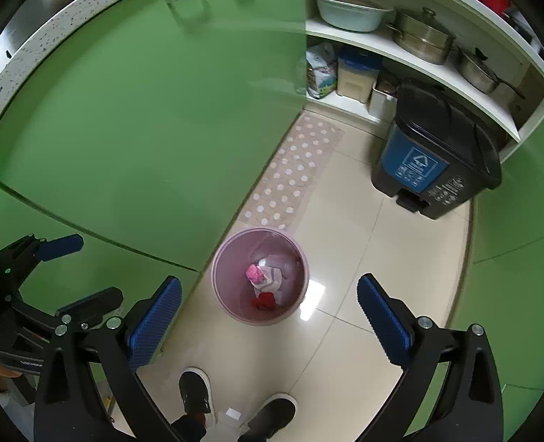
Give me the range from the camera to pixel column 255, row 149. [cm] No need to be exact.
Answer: 65 centimeters
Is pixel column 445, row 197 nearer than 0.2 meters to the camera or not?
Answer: no
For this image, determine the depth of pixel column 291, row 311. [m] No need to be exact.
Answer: 0.40 meters
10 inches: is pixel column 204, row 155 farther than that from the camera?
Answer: yes
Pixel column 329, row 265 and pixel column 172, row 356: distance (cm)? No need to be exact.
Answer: 67 centimeters
